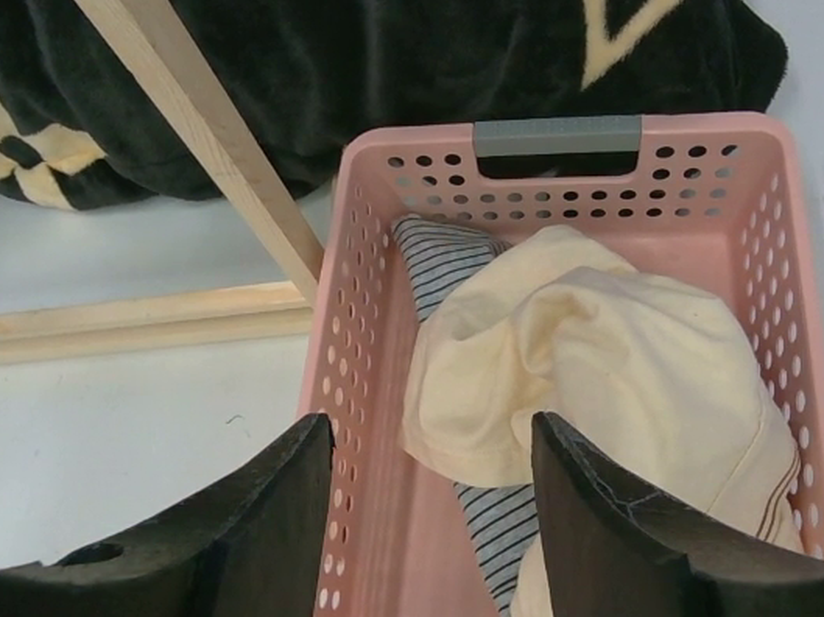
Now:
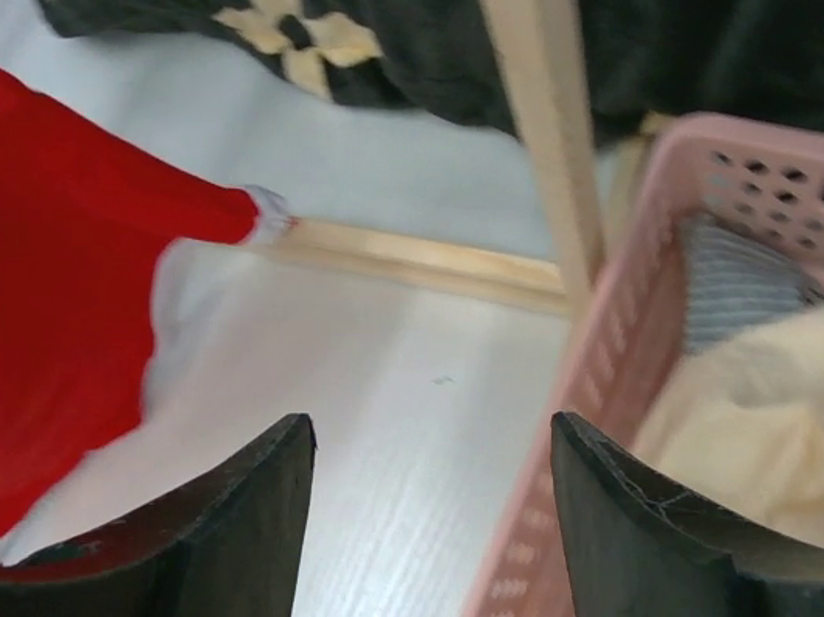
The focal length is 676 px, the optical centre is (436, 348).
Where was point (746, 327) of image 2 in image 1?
[456, 285]
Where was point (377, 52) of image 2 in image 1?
[101, 152]
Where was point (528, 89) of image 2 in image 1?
[172, 100]
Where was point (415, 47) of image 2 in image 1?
[130, 137]
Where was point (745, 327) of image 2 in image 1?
[455, 285]
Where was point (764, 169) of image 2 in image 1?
[428, 160]
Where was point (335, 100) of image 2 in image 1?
[77, 207]
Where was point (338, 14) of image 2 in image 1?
[55, 125]
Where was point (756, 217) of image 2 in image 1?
[445, 204]
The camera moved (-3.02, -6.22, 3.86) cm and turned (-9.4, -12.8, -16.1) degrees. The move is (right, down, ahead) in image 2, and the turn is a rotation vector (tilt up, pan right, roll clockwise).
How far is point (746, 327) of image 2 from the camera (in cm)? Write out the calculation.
Match in image 1: (456, 285)
Lens distortion: small
With the camera's turn undone = (456, 285) rotated by (9.4, 12.8, 16.1) degrees = (646, 198)
Parallax in y = 198 - 327 = -129 px
Pixels from centre = 198 - 348 = -150 px
Depth = (focal length * move down - pixels from centre * move ahead) / parallax = (676 * (-6.22) - (-150) * 3.86) / (-129) = (-4204.72 - (-579)) / (-129) = -3625.72 / (-129) = 28.1 cm
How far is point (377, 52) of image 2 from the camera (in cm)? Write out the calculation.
Match in image 1: (101, 152)
Lens distortion: small
With the camera's turn undone = (101, 152) rotated by (9.4, 12.8, 16.1) degrees = (335, -21)
Parallax in y = -21 - 52 = -73 px
Pixels from centre = -21 - 348 = -369 px
Depth = (focal length * move down - pixels from centre * move ahead) / parallax = (676 * (-6.22) - (-369) * 3.86) / (-73) = (-4204.72 - (-1424.34)) / (-73) = -2780.38 / (-73) = 38.1 cm
